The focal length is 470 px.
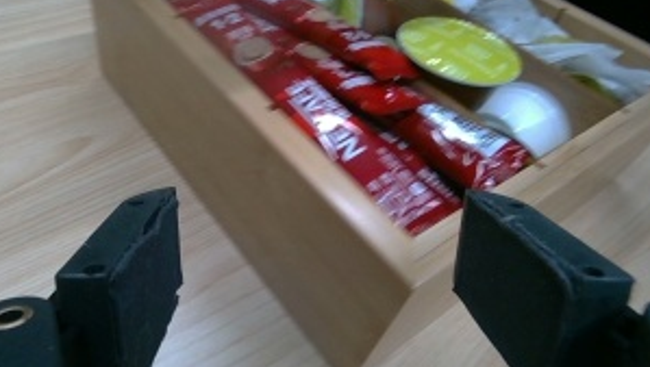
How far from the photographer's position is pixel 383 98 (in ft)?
0.587

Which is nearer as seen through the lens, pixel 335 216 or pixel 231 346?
pixel 335 216

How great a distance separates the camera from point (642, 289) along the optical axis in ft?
0.828

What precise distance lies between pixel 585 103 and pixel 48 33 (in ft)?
1.018

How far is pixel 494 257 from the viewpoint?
0.283 feet

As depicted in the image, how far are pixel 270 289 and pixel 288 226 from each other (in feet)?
0.152

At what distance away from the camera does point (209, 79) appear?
17.3 centimetres

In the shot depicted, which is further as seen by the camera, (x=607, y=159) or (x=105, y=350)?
(x=607, y=159)

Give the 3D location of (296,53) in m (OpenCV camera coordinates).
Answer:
(-0.012, -0.054, 0.197)

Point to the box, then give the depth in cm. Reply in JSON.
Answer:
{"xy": [231, 166], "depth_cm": 18.6}

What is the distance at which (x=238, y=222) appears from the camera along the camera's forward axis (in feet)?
0.661

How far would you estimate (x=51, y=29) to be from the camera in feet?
0.971

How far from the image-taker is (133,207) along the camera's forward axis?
79 mm

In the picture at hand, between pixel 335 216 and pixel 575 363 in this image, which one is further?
pixel 335 216

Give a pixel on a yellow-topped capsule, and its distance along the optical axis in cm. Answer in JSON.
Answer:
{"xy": [459, 51], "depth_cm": 20.6}

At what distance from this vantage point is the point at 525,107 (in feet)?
0.764

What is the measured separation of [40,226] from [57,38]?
0.511 feet

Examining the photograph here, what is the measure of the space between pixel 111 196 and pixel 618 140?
0.726 ft

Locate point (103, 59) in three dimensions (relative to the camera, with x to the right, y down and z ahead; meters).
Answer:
(-0.129, -0.072, 0.264)
